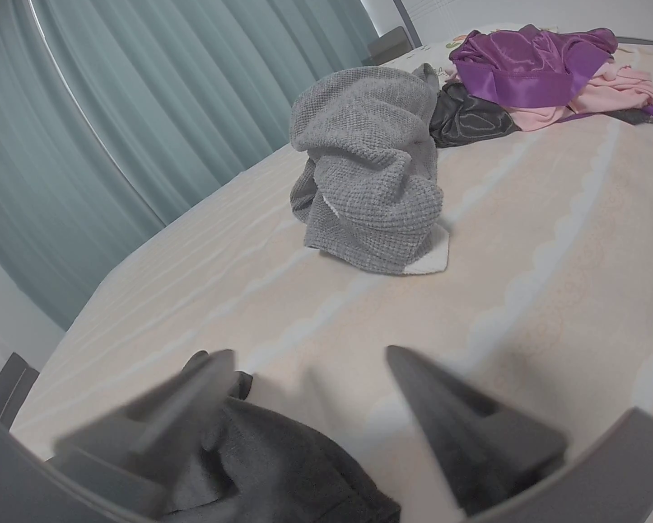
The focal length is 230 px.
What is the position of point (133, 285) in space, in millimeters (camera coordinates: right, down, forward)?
(-465, 70, 461)

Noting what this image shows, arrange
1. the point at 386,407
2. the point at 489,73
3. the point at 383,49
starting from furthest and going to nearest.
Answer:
1. the point at 383,49
2. the point at 489,73
3. the point at 386,407

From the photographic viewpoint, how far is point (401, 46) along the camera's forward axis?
2.929ft

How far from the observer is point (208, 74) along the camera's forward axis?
34.32 inches

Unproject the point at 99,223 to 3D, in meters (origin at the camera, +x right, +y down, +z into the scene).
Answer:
(-1.417, -0.197, 1.056)

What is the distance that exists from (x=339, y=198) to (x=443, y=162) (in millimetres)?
155

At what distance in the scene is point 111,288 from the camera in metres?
0.610

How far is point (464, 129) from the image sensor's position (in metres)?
0.219

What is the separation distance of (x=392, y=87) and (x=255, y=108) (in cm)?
115.6

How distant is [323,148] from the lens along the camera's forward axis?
0.172 meters

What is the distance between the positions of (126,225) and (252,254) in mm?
1434

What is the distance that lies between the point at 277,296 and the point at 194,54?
1365 millimetres

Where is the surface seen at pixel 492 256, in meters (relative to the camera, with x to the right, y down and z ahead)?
(0.098, -0.001, 0.124)

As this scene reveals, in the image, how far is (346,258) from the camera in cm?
15.6

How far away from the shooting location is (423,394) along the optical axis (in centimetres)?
8.2

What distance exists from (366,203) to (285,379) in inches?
4.40

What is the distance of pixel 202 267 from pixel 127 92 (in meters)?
1.299

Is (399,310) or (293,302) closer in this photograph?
(399,310)

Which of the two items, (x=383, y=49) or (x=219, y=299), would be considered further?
(x=383, y=49)

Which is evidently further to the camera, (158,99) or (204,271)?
(158,99)

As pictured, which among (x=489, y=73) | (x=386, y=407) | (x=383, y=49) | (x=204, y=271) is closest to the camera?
(x=386, y=407)

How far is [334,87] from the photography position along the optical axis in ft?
0.639

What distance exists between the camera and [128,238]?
1.166 meters
